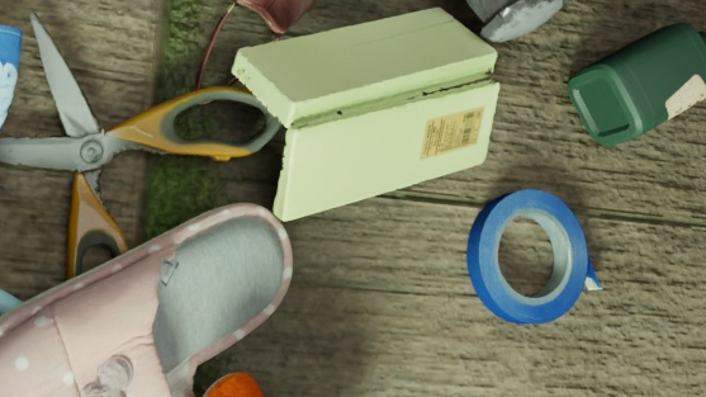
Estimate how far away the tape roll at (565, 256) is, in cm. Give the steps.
Endpoints: (466, 257), (590, 257)
Real size ~ 8.8 cm
Size in pixels = 590 - 466 = 124 px
Focal length ~ 1160 px
Depth = focal length * real size / size in pixels = 1160 * 8.8 / 124 = 82.3 cm
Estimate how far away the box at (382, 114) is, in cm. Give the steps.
Endpoints: (275, 117), (497, 52)
Real size ~ 15.4 cm
Size in pixels = sqrt((497 - 275)**2 + (117 - 52)**2) = 231 px
Depth = focal length * real size / size in pixels = 1160 * 15.4 / 231 = 77.3 cm
